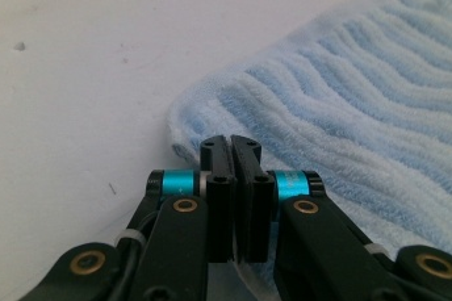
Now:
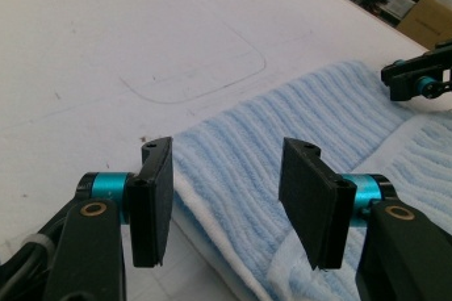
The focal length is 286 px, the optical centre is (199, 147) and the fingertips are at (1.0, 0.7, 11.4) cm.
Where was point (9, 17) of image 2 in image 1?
[44, 58]
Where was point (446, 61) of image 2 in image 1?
out of view
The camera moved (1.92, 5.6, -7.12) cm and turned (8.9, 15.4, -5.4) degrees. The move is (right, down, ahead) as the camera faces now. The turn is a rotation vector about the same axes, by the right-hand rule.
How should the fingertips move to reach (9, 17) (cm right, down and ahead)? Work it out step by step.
In image 1: (44, 58)
Lens distortion: small
Corrected for the turn = (44, 58) rotated by (-8.9, -15.4, 5.4) degrees = (-55, 72)
Disparity in x = -55 - 9 = -64 px
Pixels from centre = -55 - 199 = -254 px
Depth = (focal length * move right - pixels from centre * move ahead) / disparity = (286 * 1.92 - (-254) * (-7.12)) / (-64) = (549.12 - 1808.48) / (-64) = -1259.36 / (-64) = 19.7 cm
Right of the camera = (x - centre x) * depth / focal length = (9 - 199) * 19.7 / 286 = -13.1 cm
Down from the camera = (y - centre y) * depth / focal length = (17 - 147) * 19.7 / 286 = -9.0 cm
Offset = (right, down, depth) - fingertips = (-13.1, -9.0, 19.7) - (1.0, 0.7, 11.4) = (-14.1, -9.7, 8.3) cm
Would closing now pinch that exact spot? no
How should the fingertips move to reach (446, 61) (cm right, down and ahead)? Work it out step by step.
In image 1: out of view, so can't triangulate
Depth ~ 25.5 cm
Right of the camera ~ 22.2 cm
Down from the camera ~ -7.8 cm
Offset = (right, down, depth) - fingertips = (22.2, -7.8, 25.5) - (1.0, 0.7, 11.4) = (21.2, -8.5, 14.1) cm
Would closing now pinch that exact spot? no
